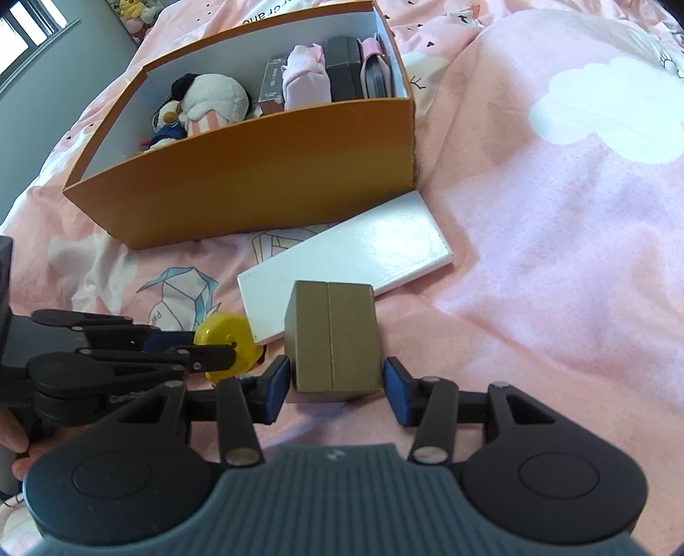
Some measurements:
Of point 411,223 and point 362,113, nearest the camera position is point 362,113.
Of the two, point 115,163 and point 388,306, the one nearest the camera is point 388,306.
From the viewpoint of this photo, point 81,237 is 0.288 m away.
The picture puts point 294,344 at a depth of 0.134 m.
